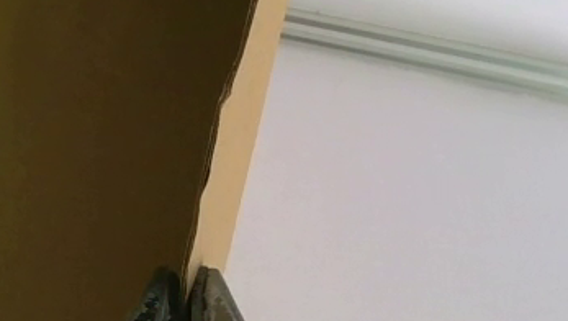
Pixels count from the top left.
How far off is the surface at (138, 233) from whoever took this picture in centimeters? Number only.
Answer:
17.7
How far is the surface at (138, 233) from the surface at (310, 253) in centimeters? Number only.
Answer:
52.7
From the camera, how far is the surface at (344, 236) in centimeters? Number only.
Answer:
70.6
From where the camera stands, is the surface at (310, 253) or the surface at (504, 53) closer?
Answer:
surface at (310, 253)
Identify whichever of the surface at (414, 48) and the surface at (302, 290) lies farther from the camera.
Answer:
surface at (414, 48)
the depth at the surface at (28, 51) in centimeters? Number only.
Answer:
17.8
